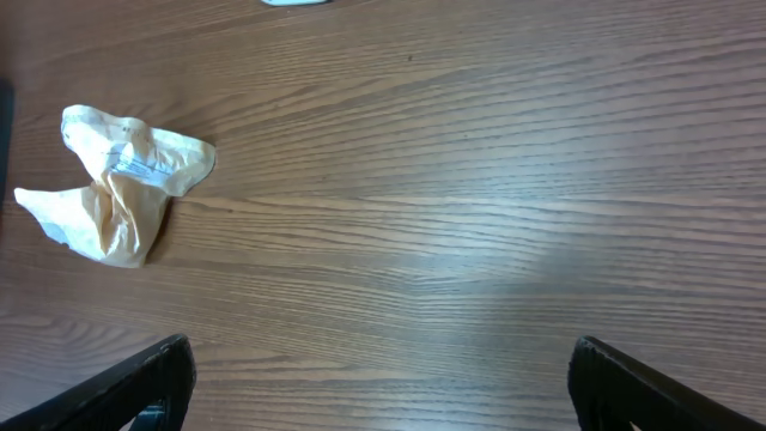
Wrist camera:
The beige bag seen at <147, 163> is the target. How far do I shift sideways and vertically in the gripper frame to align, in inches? left 10.1 / down 2.1
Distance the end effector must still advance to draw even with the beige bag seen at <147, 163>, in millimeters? 334
